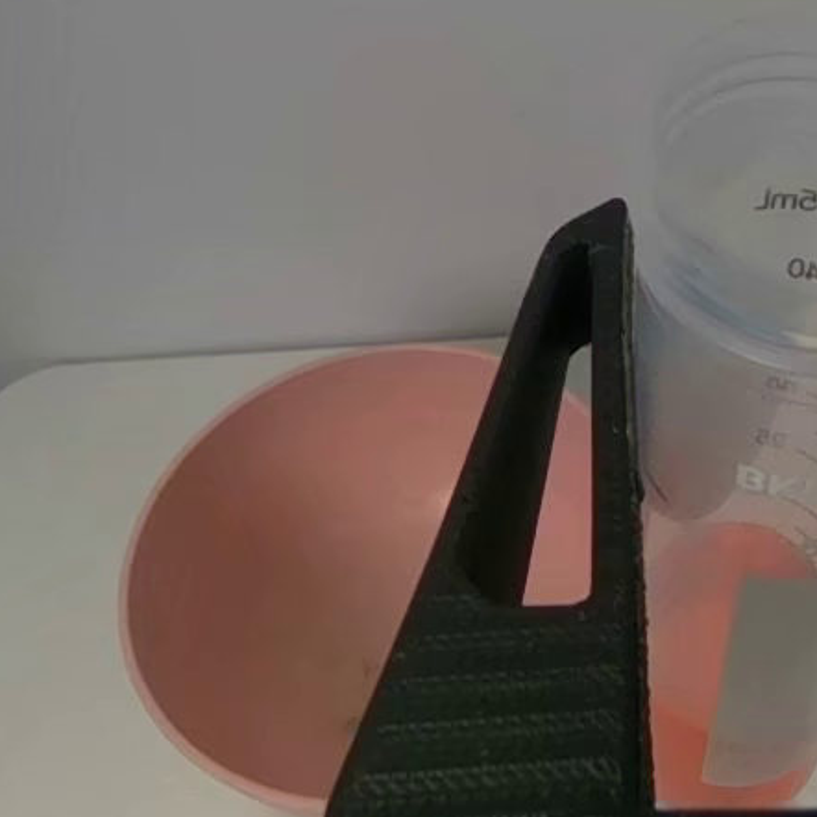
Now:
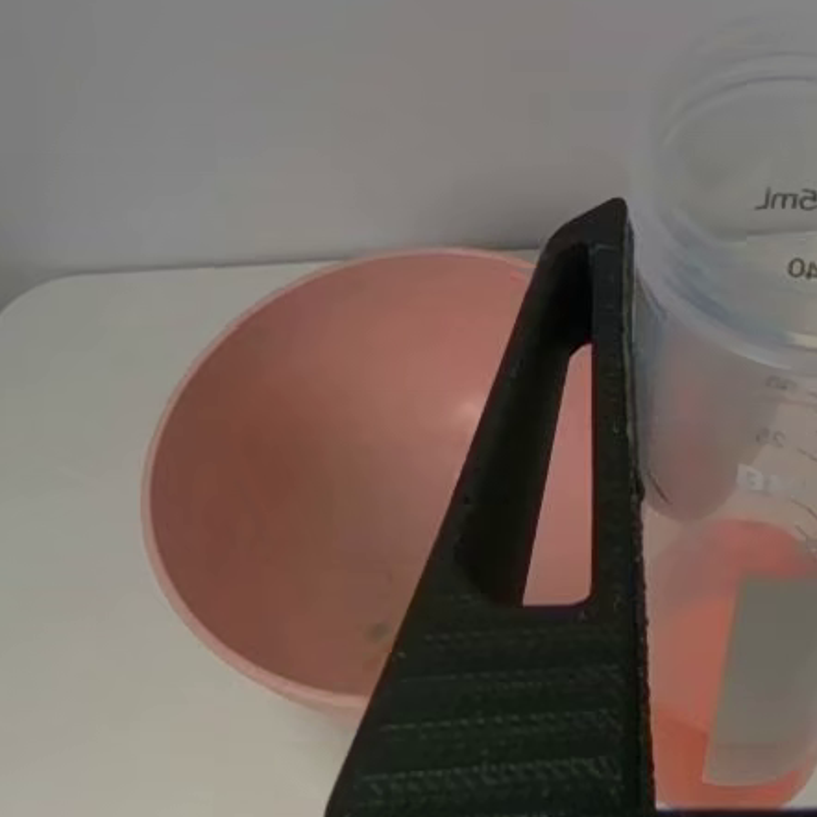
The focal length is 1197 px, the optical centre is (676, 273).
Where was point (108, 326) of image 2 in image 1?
[93, 416]
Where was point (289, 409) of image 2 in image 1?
[268, 504]
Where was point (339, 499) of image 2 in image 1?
[316, 592]
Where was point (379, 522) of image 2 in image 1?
[356, 614]
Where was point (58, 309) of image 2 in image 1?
[44, 399]
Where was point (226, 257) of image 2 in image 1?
[211, 347]
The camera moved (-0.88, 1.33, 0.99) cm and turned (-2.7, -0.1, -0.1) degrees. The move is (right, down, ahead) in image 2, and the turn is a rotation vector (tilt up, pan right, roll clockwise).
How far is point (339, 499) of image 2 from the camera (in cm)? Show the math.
Match in image 1: (316, 592)
Lens distortion: small
Corrected for the turn = (316, 592) rotated by (2.7, 0.1, 0.1) degrees = (322, 532)
Parallax in y = 532 − 499 = 33 px
Pixels from centre = 532 − 273 = 259 px
Depth = (focal length × move down − pixels from centre × move ahead) ÷ parallax = (1197 × 1.33 − 259 × 0.99) ÷ 33 = (1592.01 − 256.41) ÷ 33 = 1335.6 ÷ 33 = 40.5 cm
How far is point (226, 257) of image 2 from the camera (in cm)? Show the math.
Match in image 1: (211, 347)
Lens distortion: small
Corrected for the turn = (211, 347) rotated by (2.7, 0.1, 0.1) degrees = (214, 290)
Parallax in y = 290 − 257 = 33 px
Pixels from centre = 290 − 273 = 17 px
Depth = (focal length × move down − pixels from centre × move ahead) ÷ parallax = (1197 × 1.33 − 17 × 0.99) ÷ 33 = (1592.01 − 16.83) ÷ 33 = 1575.18 ÷ 33 = 47.7 cm
